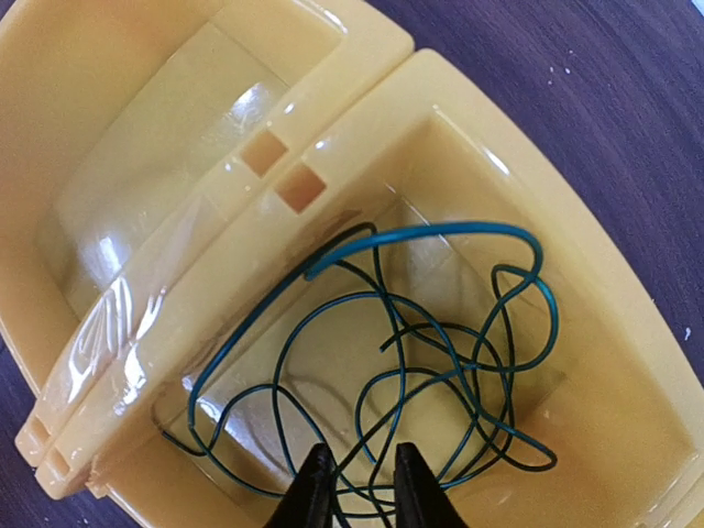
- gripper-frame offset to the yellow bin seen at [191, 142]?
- 2.8in left, then 3.0in up, then 3.3in forward
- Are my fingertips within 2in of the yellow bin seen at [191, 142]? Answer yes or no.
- No
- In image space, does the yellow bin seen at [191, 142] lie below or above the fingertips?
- Above
